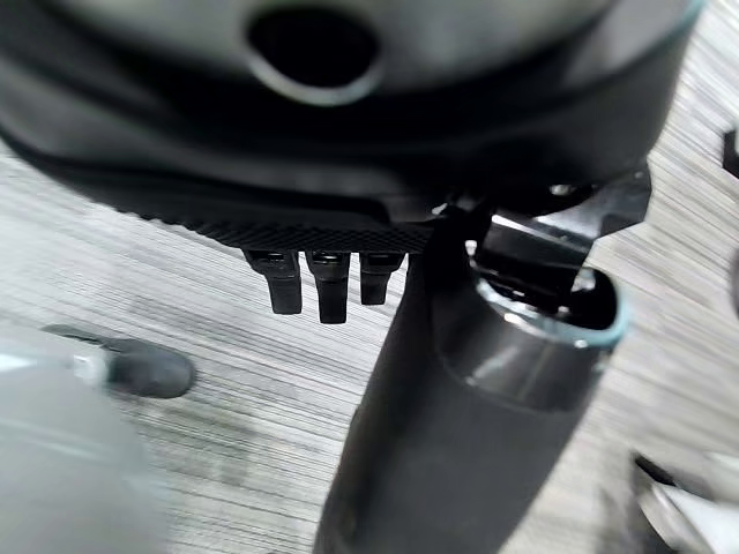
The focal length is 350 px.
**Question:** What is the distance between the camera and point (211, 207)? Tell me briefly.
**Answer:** Relative to the camera, point (211, 207) sits at a depth of 68 mm.

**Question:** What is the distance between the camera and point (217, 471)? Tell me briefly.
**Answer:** Relative to the camera, point (217, 471) sits at a depth of 524 mm.

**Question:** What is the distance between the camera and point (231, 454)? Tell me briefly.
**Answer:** Relative to the camera, point (231, 454) sits at a depth of 528 mm.

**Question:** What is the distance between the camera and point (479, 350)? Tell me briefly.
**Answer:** Relative to the camera, point (479, 350) sits at a depth of 69 mm.

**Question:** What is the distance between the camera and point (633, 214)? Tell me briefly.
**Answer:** Relative to the camera, point (633, 214) sits at a depth of 75 mm.

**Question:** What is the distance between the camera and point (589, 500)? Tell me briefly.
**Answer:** Relative to the camera, point (589, 500) sits at a depth of 713 mm.

